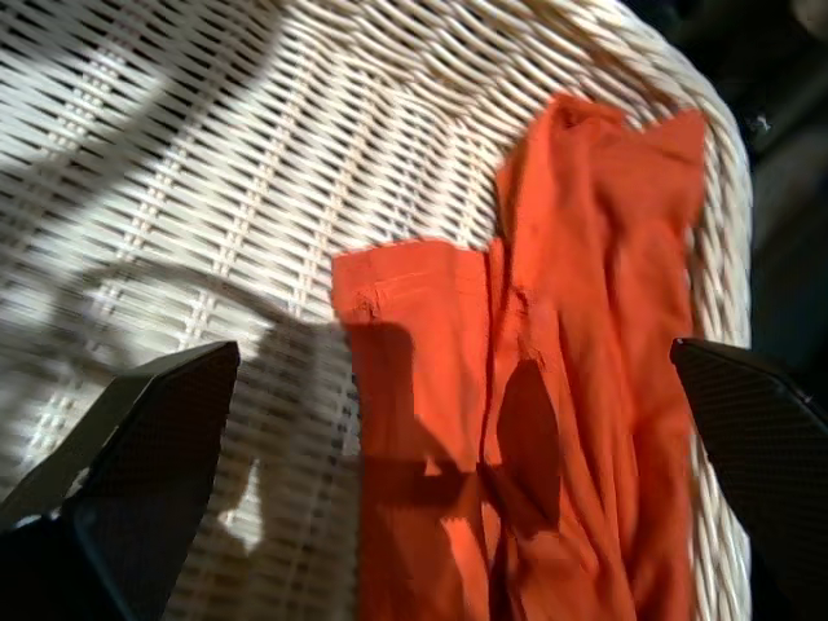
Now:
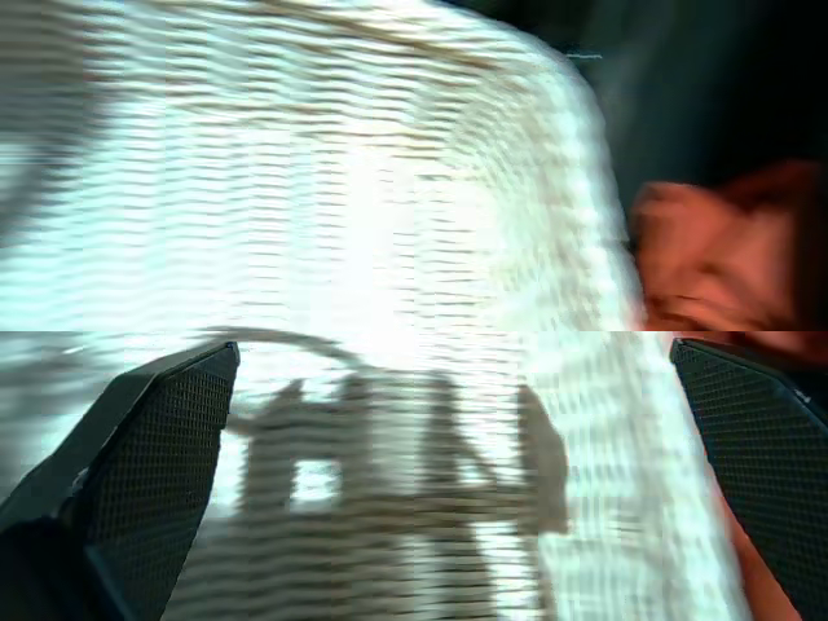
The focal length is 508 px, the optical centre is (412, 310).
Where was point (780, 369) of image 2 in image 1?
on the gripper
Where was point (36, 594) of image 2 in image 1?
on the gripper
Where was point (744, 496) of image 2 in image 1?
on the gripper
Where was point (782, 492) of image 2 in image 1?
on the gripper
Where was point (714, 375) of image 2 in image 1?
on the gripper
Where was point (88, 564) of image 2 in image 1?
on the gripper
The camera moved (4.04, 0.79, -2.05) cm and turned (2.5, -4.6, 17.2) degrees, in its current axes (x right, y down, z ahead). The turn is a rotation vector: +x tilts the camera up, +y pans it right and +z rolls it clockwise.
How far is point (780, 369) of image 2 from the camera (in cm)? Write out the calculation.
Same point in image 1: it moves with the camera, so can't triangulate
Depth by eye ≈ 7.2 cm
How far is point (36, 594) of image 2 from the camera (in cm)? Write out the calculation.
Same point in image 1: it moves with the camera, so can't triangulate
Depth by eye ≈ 5.8 cm
